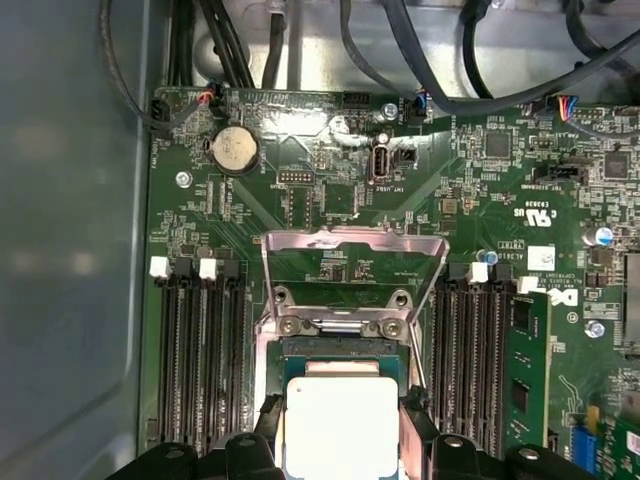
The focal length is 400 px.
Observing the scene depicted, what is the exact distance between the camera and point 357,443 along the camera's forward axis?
149 mm

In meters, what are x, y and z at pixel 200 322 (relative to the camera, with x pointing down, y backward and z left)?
(0.035, -0.179, 0.053)

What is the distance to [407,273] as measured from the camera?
0.606 feet

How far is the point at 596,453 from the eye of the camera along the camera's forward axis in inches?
6.85

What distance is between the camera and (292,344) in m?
0.159

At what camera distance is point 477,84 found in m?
0.193

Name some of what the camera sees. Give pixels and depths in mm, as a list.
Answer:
- cpu (340, 425): 149 mm
- dark socket (345, 352): 161 mm

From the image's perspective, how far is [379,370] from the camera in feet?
0.513

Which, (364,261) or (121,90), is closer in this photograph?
(121,90)

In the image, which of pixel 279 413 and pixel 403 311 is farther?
pixel 403 311

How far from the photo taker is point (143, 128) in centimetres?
17.8

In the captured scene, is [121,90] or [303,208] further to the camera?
[303,208]

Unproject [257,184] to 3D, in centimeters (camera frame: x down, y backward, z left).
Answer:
(-2.8, -18.4, 2.8)

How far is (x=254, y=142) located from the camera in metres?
0.178

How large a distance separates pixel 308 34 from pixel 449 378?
7.15 inches

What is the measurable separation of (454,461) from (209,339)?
116 millimetres

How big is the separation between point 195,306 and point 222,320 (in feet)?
0.045

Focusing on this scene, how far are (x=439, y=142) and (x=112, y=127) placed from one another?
0.141 meters
